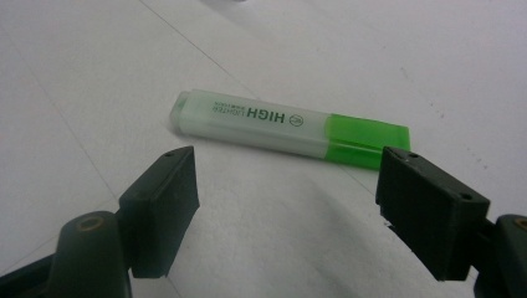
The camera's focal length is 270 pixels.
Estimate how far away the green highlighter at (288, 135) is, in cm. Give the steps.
Physical span: about 2.1 cm
Edge pixels: (286, 150), (294, 109)
Span in the image = sqrt((294 - 286)^2 + (150 - 109)^2) = 42 px
Distance from the camera = focal length * physical span / span in the image = 270 * 2.1 / 42 = 13.5 cm
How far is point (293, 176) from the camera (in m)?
0.136
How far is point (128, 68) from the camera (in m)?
0.172
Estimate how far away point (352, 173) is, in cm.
13.8
